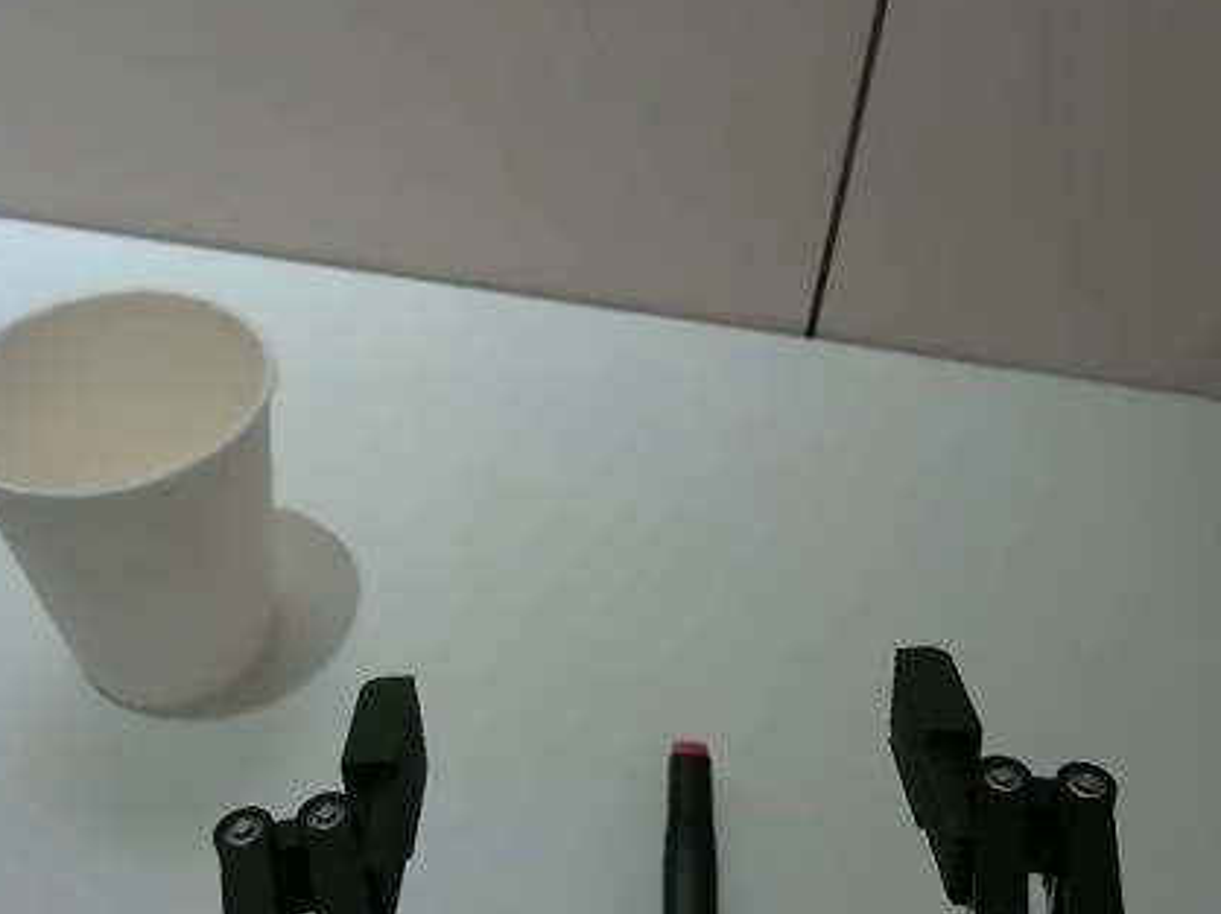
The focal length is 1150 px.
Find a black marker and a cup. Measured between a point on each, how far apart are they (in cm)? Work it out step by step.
Black marker: at (690, 892), depth ~ 33.2 cm
Cup: at (106, 433), depth ~ 36.3 cm
Gap in the image plane ~ 22.5 cm
Depth gap = 36.3 - 33.2 = 3.1 cm
Distance = sqrt(gap in the image plane**2 + depth gap**2) = sqrt(22.5**2 + 3.1**2) = 22.7 cm
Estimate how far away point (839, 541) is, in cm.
45.5
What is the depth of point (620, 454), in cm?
48.3
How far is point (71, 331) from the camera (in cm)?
34.3
